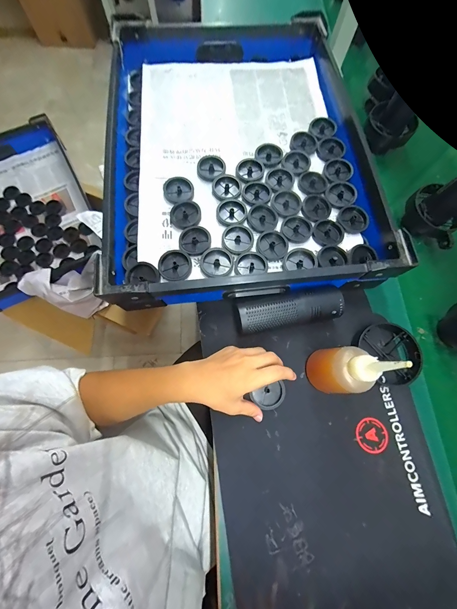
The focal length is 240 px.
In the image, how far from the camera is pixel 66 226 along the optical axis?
89.0 centimetres

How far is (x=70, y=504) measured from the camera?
0.222 m

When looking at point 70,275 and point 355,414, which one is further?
point 70,275

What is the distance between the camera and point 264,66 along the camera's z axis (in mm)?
565

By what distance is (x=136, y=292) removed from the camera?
31.9 centimetres

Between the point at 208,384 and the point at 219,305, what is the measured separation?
0.466 ft

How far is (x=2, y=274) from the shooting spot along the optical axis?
32.30 inches

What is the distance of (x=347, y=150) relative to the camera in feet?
1.543

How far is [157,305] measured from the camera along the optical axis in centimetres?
39.8

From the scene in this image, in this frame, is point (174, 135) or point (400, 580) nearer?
point (400, 580)

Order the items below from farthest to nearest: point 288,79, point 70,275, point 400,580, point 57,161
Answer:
point 57,161
point 70,275
point 288,79
point 400,580

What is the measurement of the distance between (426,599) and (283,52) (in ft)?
3.379

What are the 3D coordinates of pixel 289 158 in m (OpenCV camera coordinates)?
(0.119, -0.285, 0.468)

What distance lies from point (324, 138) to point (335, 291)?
1.094 feet

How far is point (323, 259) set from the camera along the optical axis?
0.393 m

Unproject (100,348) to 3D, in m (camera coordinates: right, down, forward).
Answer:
(-0.575, 0.199, 1.059)

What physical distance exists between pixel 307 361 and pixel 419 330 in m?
0.217

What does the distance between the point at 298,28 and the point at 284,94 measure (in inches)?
6.19

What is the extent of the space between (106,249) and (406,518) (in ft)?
1.869

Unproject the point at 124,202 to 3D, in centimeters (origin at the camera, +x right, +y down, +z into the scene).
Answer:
(-18.9, -18.5, 43.4)

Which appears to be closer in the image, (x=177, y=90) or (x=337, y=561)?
(x=337, y=561)

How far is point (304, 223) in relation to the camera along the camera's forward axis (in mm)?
418

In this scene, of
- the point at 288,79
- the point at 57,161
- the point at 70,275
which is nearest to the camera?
the point at 288,79
